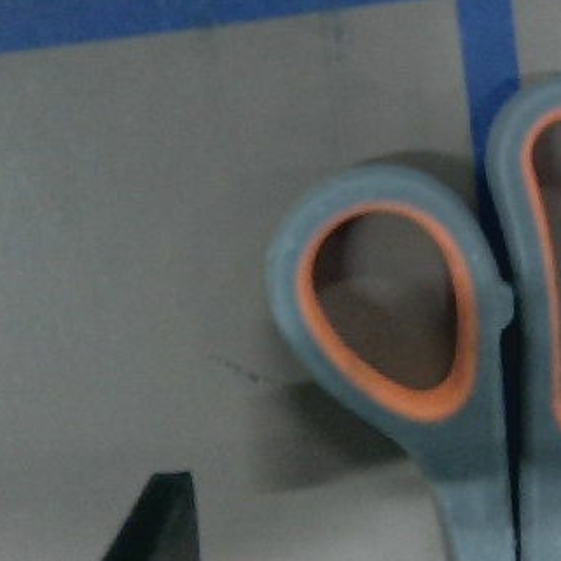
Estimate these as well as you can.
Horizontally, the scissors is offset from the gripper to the right.
